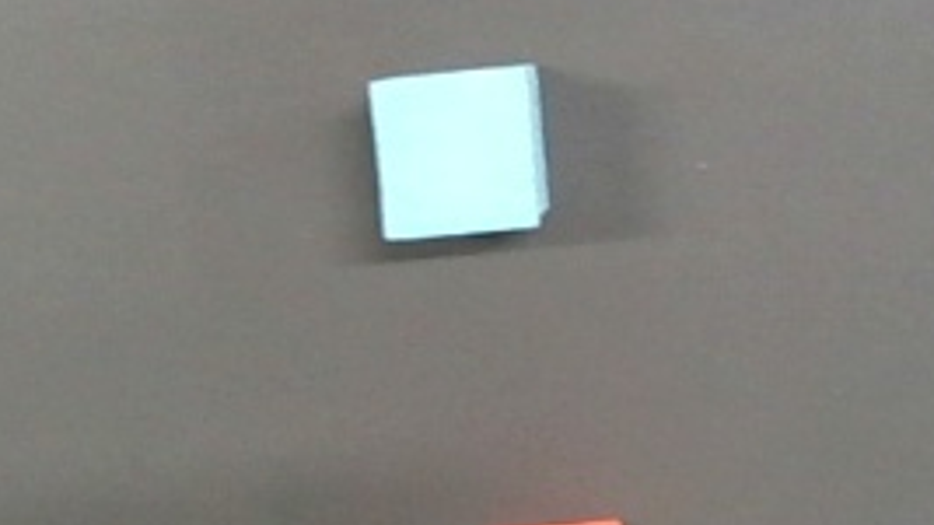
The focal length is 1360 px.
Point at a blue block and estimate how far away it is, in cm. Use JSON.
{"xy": [456, 134], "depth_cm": 49.2}
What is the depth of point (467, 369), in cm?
57.6
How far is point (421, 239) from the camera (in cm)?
57.0
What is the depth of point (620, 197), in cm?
56.2
